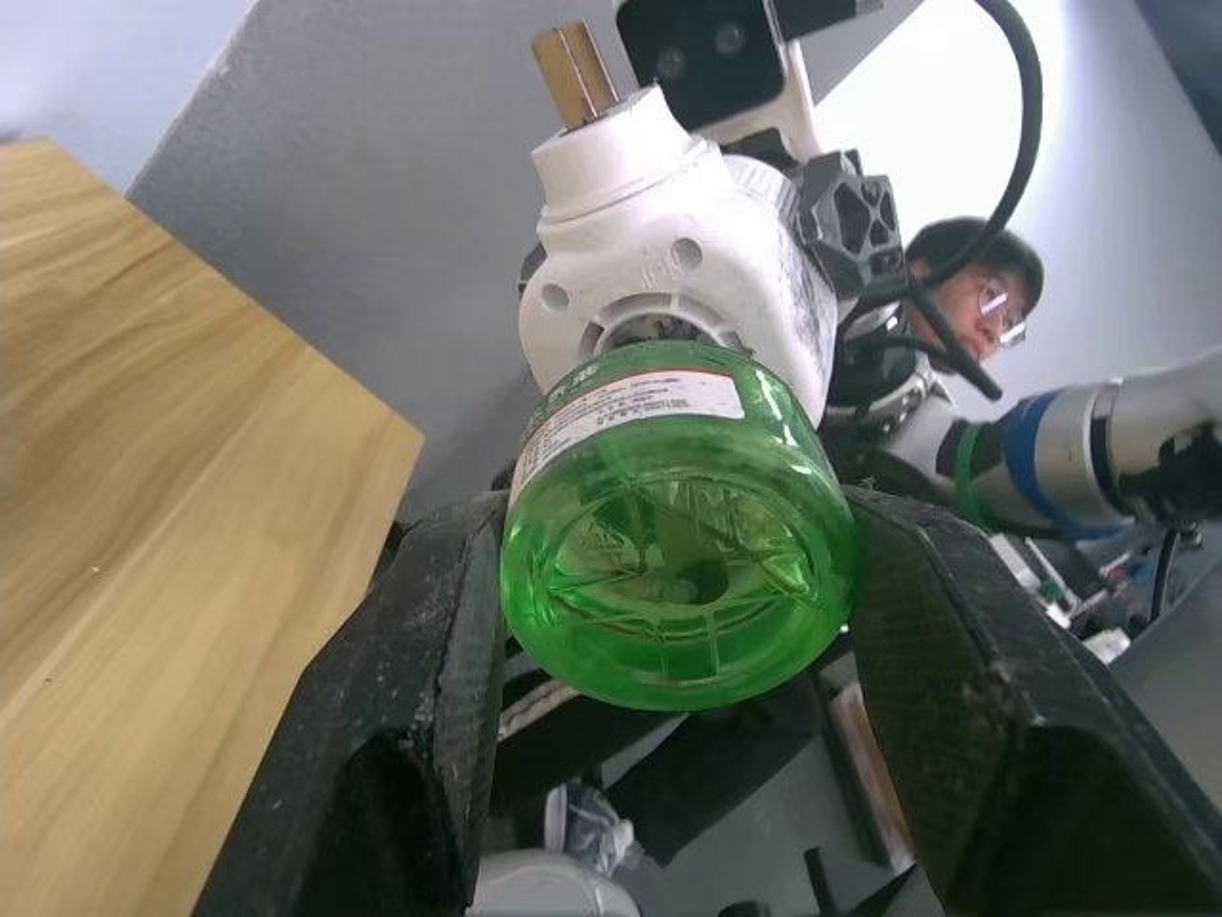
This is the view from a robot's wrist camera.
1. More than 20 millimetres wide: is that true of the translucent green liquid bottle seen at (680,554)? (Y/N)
Y
